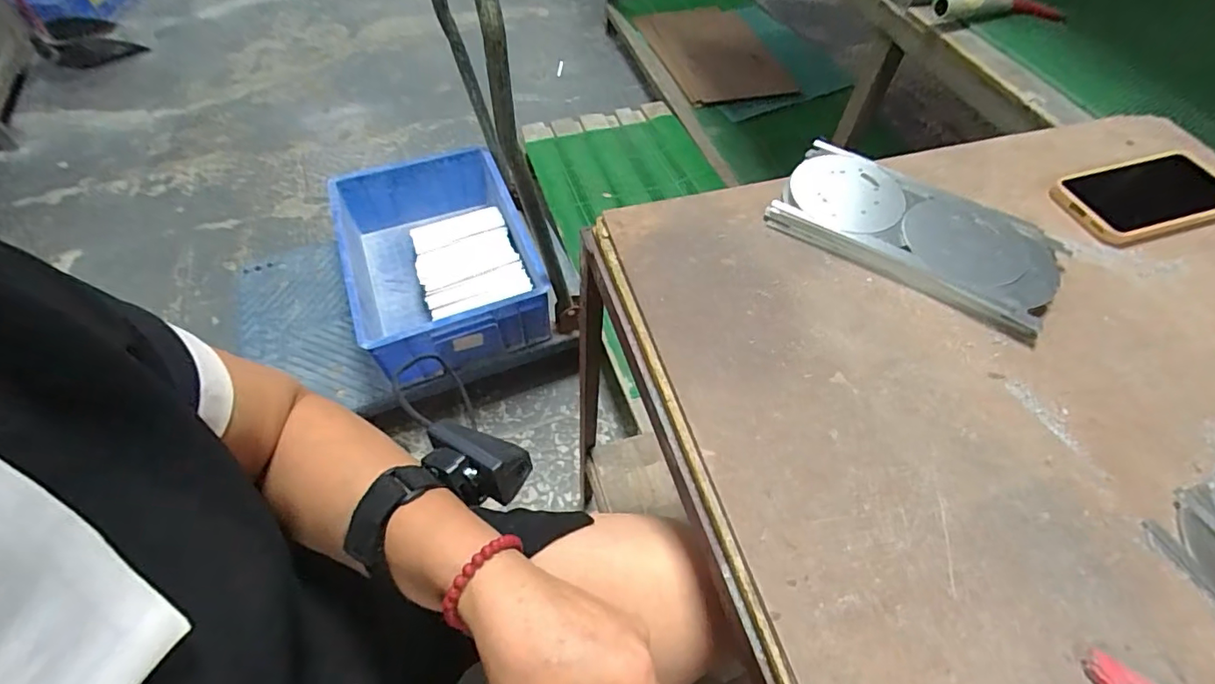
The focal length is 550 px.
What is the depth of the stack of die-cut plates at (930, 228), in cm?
46.0
